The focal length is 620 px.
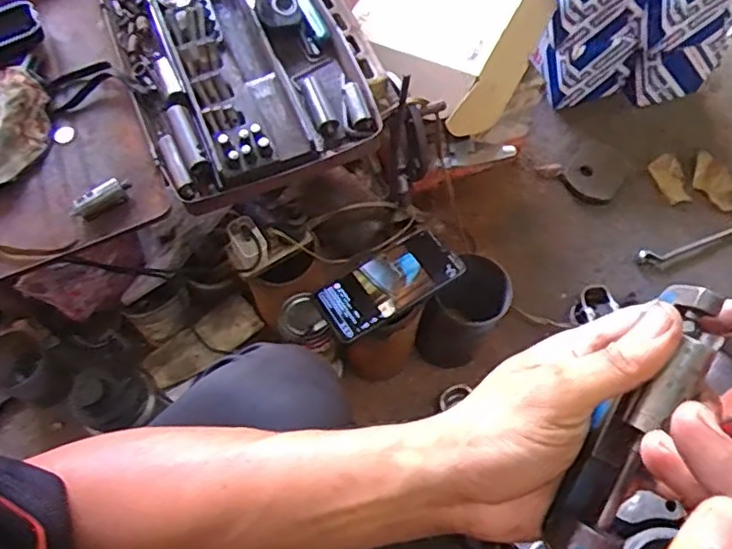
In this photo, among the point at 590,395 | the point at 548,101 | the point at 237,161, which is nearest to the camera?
the point at 590,395

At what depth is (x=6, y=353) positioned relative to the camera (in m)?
0.812

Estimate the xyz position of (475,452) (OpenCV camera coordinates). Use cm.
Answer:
(4.6, 7.6, 26.5)

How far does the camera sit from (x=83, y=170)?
616 mm

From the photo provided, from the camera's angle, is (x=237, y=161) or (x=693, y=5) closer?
(x=237, y=161)

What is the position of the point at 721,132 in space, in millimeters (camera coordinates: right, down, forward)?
(590, -235, 1042)

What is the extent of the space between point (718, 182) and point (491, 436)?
36.15 inches

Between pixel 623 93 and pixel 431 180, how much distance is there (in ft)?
1.254

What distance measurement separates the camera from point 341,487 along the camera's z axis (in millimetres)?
293

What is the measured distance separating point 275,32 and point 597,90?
2.135 ft

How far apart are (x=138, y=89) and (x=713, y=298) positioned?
55.7cm

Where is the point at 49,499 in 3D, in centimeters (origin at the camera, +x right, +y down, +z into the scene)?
(-16.1, 11.5, 31.0)

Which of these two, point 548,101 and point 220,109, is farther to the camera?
point 548,101

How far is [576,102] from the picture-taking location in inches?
42.04

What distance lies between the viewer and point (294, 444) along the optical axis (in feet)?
1.031

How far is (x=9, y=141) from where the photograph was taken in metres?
0.603

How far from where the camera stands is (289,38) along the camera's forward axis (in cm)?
63.4

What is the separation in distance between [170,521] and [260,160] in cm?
34.1

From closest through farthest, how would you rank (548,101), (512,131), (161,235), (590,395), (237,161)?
(590,395), (237,161), (161,235), (512,131), (548,101)

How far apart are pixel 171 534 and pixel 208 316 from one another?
561mm

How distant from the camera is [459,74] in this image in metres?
0.755

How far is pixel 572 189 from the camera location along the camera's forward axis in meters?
0.999
